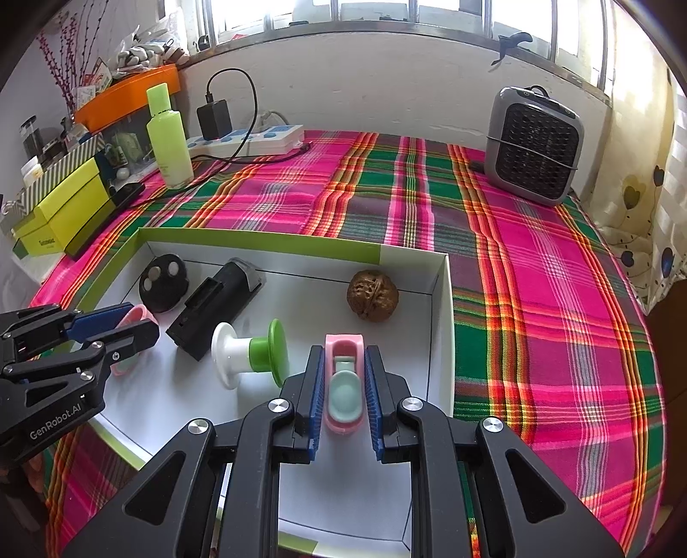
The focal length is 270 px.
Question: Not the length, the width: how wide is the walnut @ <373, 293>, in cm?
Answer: approx. 2.8 cm

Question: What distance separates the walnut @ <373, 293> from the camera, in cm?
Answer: approx. 13.7 cm

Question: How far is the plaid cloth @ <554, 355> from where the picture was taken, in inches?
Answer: approx. 5.0 in

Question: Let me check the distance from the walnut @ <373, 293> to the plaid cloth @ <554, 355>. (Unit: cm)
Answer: approx. 12.9 cm

